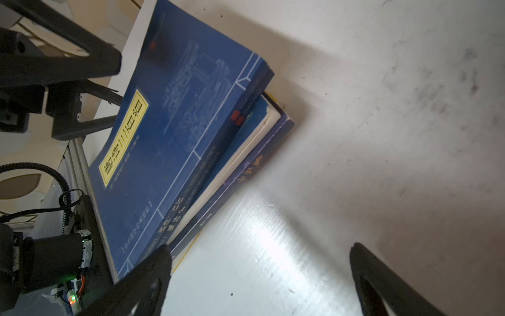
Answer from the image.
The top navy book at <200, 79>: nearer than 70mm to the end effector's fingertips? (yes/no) No
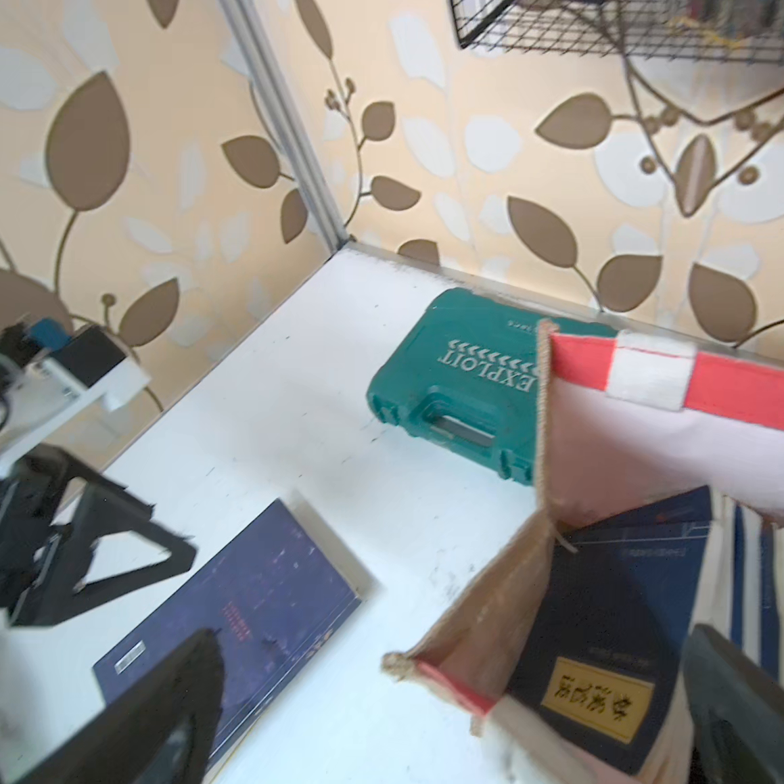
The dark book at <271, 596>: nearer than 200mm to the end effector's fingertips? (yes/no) No
